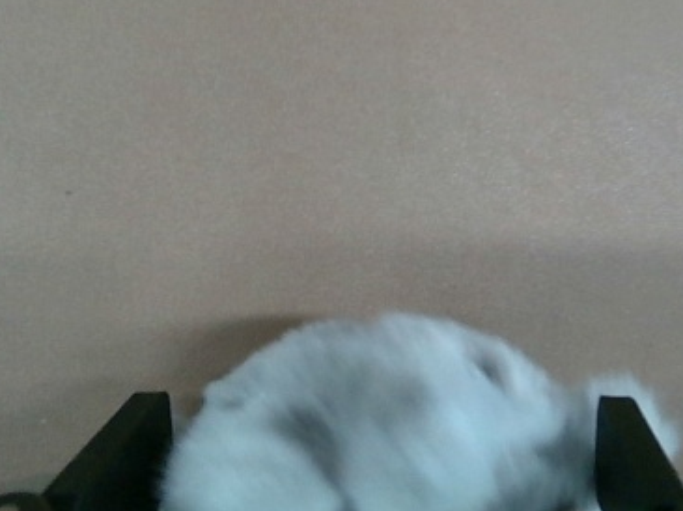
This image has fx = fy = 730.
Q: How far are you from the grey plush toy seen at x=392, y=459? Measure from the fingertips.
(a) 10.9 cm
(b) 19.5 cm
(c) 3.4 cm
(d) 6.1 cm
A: c
